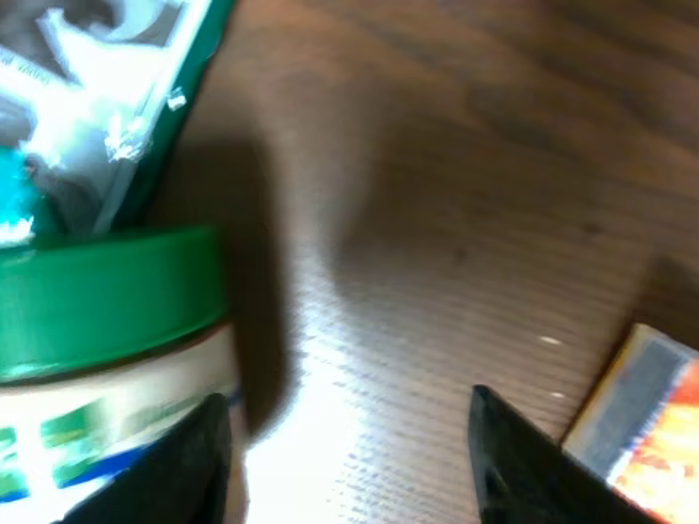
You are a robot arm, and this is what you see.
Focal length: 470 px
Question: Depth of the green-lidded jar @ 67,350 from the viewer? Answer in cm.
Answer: 9.9

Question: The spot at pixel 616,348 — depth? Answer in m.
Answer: 0.144

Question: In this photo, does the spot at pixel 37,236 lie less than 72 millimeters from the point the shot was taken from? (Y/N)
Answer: N

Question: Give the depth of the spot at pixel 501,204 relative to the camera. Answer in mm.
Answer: 140

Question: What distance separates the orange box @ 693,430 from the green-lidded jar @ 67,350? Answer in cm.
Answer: 15.4

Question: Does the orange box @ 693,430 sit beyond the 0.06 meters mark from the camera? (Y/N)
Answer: Y

